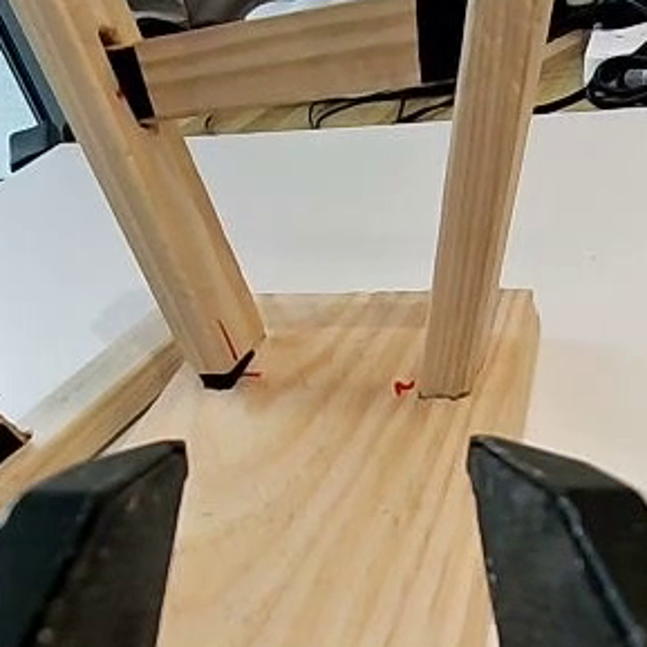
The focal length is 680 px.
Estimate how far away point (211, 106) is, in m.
0.222
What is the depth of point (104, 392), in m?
0.287
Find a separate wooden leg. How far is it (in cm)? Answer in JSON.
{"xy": [477, 195], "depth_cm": 19.3}
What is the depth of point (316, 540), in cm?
19.9
